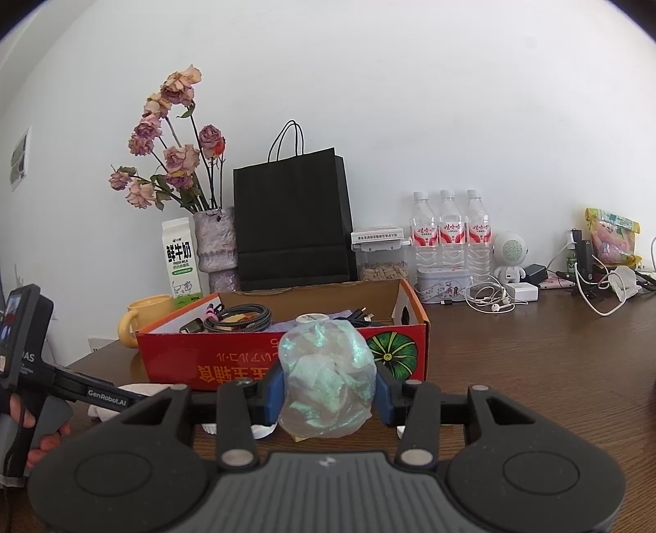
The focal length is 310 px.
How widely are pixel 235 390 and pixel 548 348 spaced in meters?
0.39

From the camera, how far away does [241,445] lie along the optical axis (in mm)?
60

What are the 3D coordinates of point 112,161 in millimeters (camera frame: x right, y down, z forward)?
(-800, -498, 839)

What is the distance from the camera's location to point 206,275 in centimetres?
74.7

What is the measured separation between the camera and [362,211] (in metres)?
0.70

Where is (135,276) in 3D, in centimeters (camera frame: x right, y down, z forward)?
(-67.0, -6.8, 91.0)

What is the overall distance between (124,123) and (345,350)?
3.936ft

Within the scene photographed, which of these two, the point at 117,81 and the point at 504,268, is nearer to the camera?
the point at 504,268

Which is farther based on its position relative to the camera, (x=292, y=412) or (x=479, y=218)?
(x=479, y=218)

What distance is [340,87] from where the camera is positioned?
0.64 metres

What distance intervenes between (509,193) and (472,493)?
750 mm

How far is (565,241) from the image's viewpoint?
592 mm

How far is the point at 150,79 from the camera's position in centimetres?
73.6

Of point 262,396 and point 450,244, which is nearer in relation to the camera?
point 262,396

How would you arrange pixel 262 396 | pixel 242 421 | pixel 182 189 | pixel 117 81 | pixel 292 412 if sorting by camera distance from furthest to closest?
pixel 117 81, pixel 182 189, pixel 292 412, pixel 262 396, pixel 242 421

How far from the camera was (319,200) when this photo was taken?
60.5cm

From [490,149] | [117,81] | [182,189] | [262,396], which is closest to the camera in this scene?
[262,396]

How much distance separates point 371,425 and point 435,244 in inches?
19.25

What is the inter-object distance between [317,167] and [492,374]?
50.3 centimetres

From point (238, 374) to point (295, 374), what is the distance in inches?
8.03

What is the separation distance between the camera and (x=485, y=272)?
24.52 inches

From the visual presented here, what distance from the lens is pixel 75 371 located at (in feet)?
1.24

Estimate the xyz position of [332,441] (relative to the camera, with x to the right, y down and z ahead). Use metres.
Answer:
(0.003, 0.114, 0.222)
